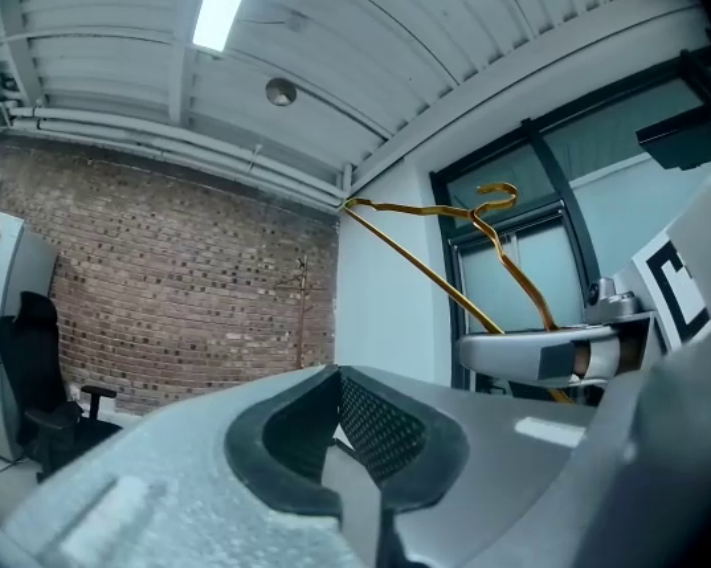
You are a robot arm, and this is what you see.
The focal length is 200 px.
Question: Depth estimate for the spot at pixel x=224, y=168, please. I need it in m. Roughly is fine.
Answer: 1.3

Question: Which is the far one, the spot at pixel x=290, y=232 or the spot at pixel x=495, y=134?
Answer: spot at pixel x=290, y=232

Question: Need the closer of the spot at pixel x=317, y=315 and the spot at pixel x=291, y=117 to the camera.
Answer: spot at pixel x=291, y=117

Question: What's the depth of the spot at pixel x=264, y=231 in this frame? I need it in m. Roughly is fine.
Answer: 1.7

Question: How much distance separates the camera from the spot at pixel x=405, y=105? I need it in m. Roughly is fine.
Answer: 1.2

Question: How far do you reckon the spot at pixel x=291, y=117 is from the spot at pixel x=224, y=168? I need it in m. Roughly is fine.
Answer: 0.7

